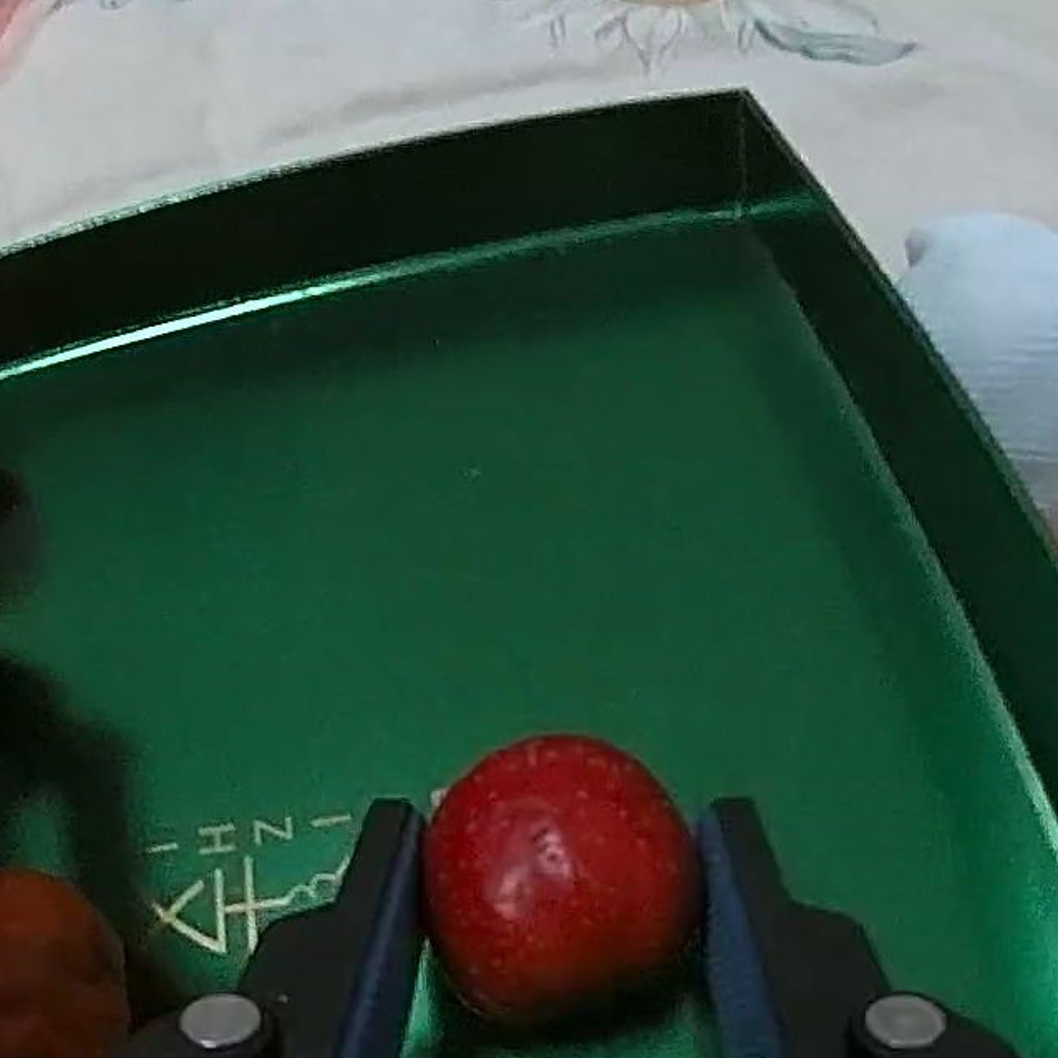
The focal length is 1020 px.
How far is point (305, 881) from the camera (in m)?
0.14
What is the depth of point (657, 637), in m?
0.16
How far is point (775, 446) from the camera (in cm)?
18.3
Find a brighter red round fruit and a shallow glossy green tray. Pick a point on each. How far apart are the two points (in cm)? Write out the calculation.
Brighter red round fruit: pixel (559, 899), depth: about 9.7 cm
Shallow glossy green tray: pixel (992, 486), depth: about 14.0 cm
Difference across the image: about 7.8 cm
Depth difference = 14.0 - 9.7 = 4.3 cm
Total distance = sqrt(difference across the image^2 + depth difference^2) = sqrt(7.8^2 + 4.3^2) = 8.9 cm
